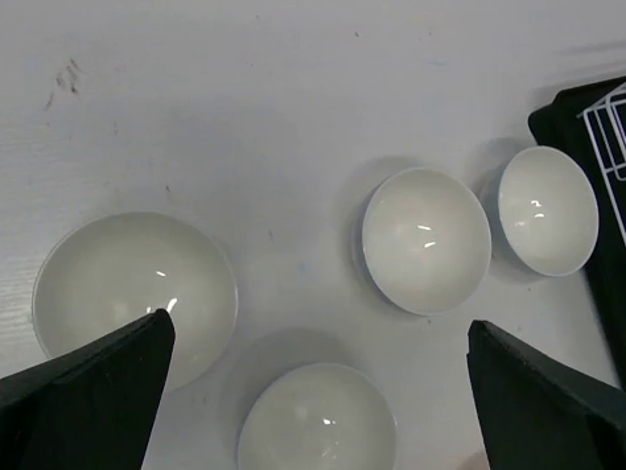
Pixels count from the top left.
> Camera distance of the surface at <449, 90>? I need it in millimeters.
509
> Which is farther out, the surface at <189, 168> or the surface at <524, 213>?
surface at <524, 213>
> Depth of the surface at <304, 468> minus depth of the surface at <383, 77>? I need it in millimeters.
-100
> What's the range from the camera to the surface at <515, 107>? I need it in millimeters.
536
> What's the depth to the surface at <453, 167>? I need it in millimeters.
496
